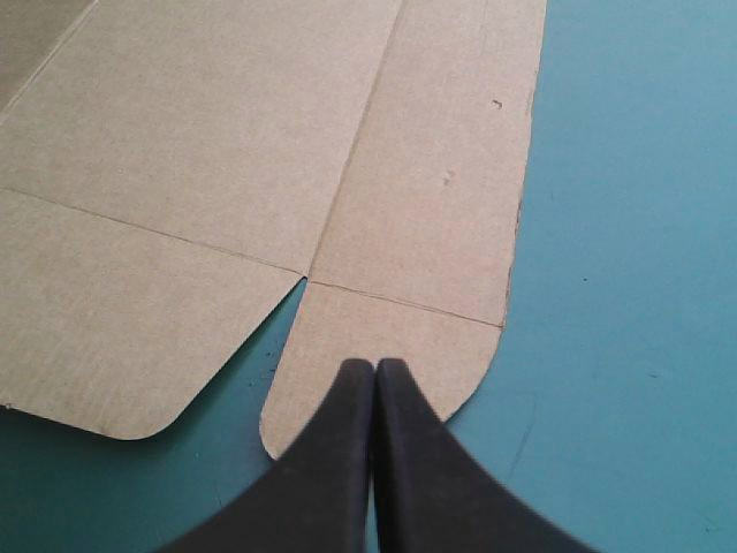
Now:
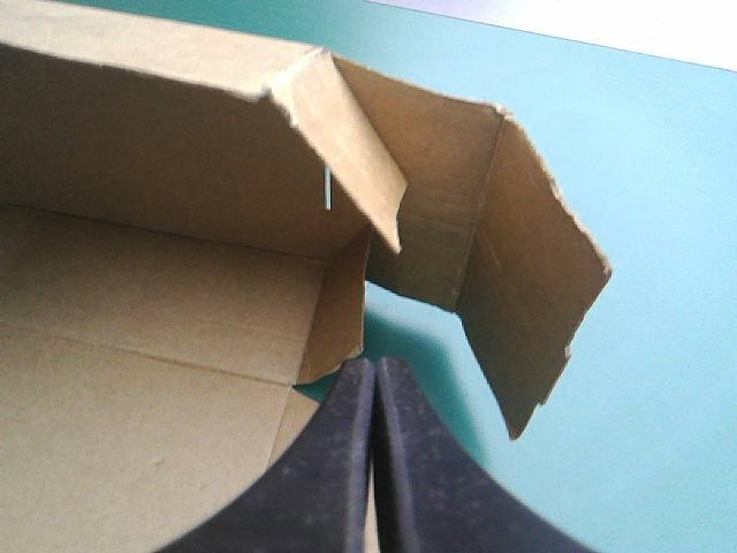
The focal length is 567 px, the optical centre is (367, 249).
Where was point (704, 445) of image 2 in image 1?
out of view
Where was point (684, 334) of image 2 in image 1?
out of view
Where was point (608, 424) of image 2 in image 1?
out of view
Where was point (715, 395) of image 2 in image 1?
out of view
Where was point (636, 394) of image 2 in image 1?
out of view
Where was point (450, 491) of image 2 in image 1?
on the gripper
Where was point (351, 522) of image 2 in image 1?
on the gripper
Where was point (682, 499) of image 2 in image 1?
out of view
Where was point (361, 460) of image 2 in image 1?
on the gripper
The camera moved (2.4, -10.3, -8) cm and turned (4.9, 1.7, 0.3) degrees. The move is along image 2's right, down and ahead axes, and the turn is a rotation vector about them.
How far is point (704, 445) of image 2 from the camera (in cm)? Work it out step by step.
Match in image 1: out of view, so can't triangulate
Depth by eye ≈ 36.8 cm
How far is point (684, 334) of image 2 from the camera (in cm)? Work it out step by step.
Match in image 1: out of view, so can't triangulate
Depth by eye ≈ 41.8 cm
